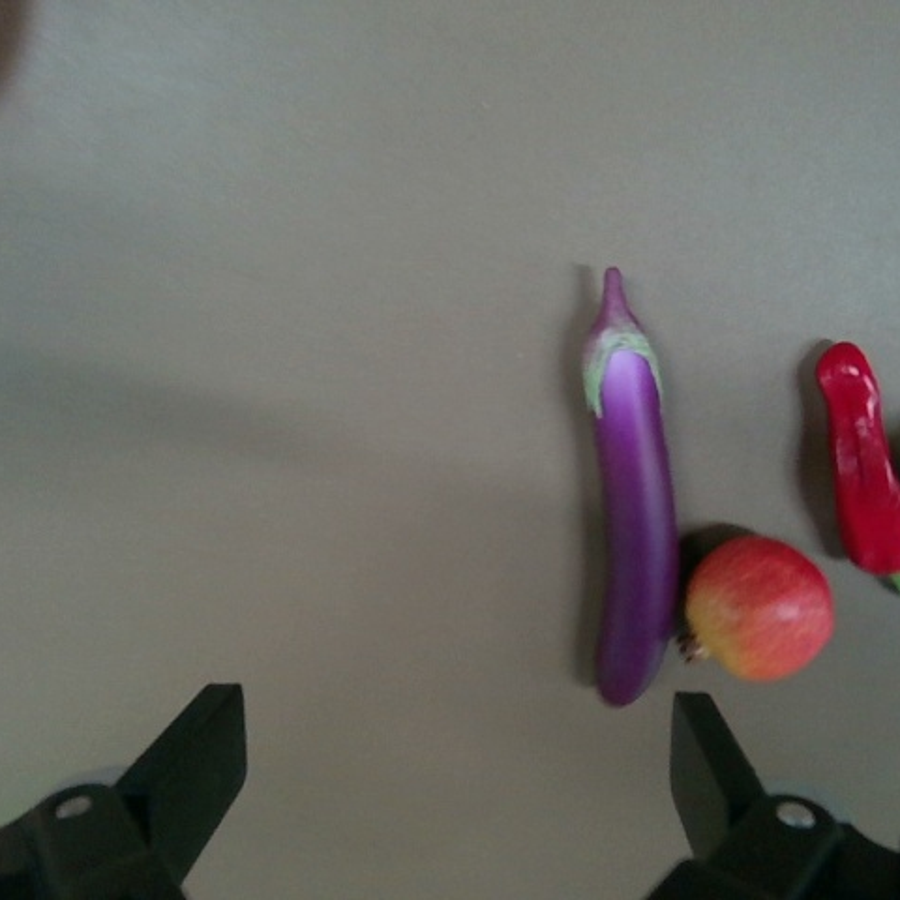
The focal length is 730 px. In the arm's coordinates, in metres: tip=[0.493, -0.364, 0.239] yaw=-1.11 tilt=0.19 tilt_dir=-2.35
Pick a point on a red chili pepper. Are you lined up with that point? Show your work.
Red chili pepper: at (884, 539)
Where the gripper would land: (457, 454)
Offset right in the picture ≈ 0.233 m
Offset up in the picture ≈ -0.049 m
Picture right, in the arm's axes = (cos(yaw), sin(yaw)) = (cos(-1.11), sin(-1.11)) = (0.445, -0.896)
Picture up, in the arm's axes = (-sin(yaw), cos(yaw)) = (0.896, 0.445)
Move = offset right × picture right + offset up × picture up = 0.233 × (0.445, -0.896) + (-0.049) × (0.896, 0.445) = (0.060, -0.231) m
New position = tip + move = (0.493, -0.364) + (0.060, -0.231) = (0.553, -0.595) m
Distance to move = √(0.060² + (-0.231)²) = 0.239 m
Lined up (within 0.02 m)? 0.239 ≥ 0.02, so no
